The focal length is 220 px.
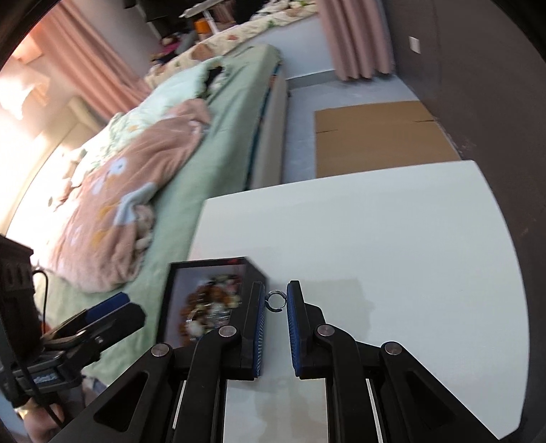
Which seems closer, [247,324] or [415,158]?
[247,324]

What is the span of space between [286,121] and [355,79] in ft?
2.277

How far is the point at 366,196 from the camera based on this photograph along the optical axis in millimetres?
260

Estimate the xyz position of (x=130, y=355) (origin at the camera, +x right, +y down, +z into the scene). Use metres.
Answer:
(-0.232, 0.213, 0.252)

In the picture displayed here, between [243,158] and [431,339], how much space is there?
54.0 centimetres

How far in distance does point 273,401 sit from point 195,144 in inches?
21.26

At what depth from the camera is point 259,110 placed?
2.425 ft

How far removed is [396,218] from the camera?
0.229 metres

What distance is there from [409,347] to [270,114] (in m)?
0.905

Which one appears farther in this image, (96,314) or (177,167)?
(177,167)

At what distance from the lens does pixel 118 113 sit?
1.082 metres

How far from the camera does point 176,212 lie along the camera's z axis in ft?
1.284

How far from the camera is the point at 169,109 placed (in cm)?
66.4

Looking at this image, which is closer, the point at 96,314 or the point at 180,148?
the point at 96,314

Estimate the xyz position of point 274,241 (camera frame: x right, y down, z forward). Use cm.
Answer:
(0.2, 2.6, 27.6)

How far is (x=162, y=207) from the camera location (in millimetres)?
421

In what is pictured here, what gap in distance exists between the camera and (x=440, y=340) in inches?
5.53

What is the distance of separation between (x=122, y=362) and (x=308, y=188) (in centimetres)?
41.6

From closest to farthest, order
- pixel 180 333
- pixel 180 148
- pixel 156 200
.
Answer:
pixel 180 333 < pixel 156 200 < pixel 180 148

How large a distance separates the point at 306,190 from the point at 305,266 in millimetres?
111

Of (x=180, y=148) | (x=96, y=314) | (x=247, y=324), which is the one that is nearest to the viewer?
(x=247, y=324)

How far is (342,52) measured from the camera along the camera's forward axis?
105.9 centimetres

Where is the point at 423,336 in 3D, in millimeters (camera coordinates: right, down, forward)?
(143, 107, 151)
